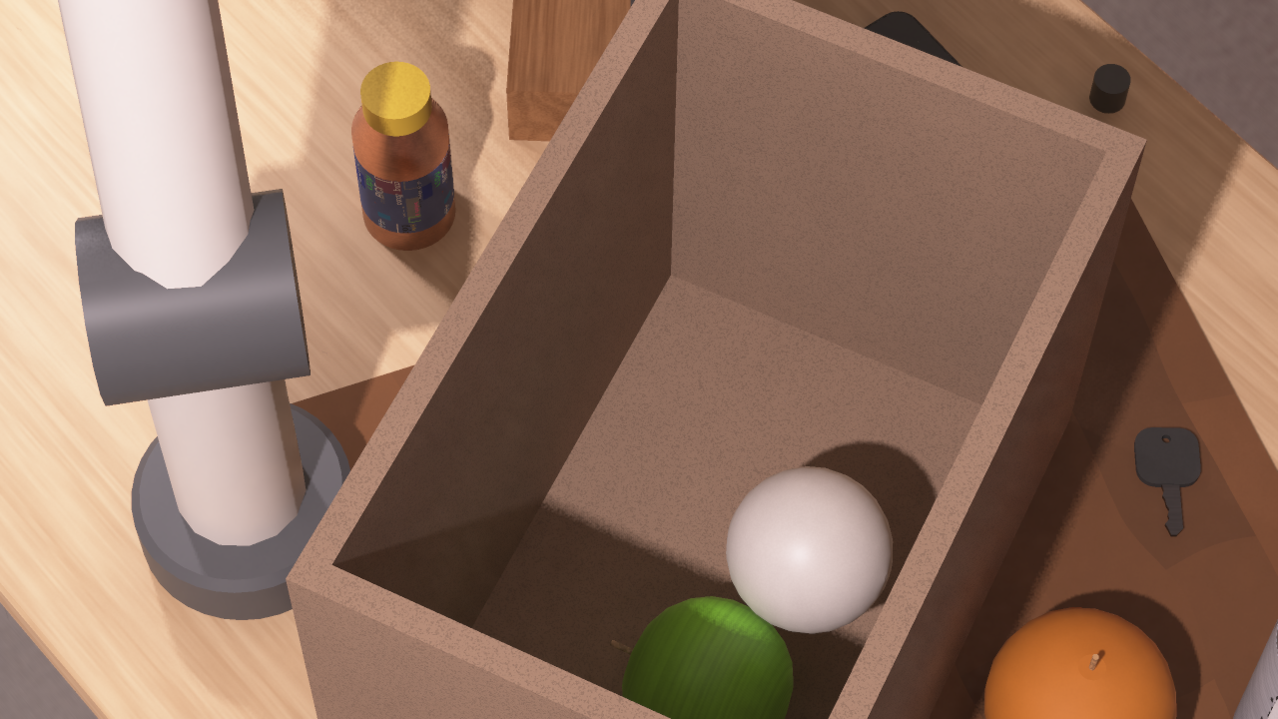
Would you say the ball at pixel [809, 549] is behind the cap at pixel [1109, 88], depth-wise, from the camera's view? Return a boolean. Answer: false
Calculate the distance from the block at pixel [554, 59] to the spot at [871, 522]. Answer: 30 cm
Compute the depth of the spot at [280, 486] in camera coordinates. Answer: 120 cm
